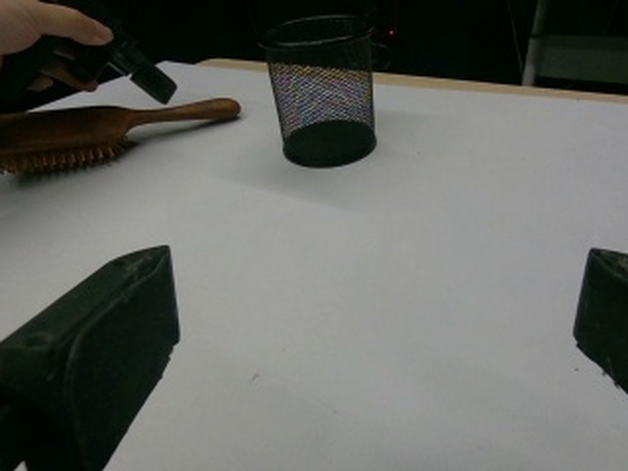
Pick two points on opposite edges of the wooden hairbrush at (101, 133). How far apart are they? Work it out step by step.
Real size ≈ 5.2 cm
Edges: (99, 107), (104, 160)
Size in the image = √((104 − 99)² + (160 − 107)²) = 53 px
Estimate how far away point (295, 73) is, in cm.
30.7
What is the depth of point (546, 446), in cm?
15.9
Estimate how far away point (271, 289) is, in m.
0.24
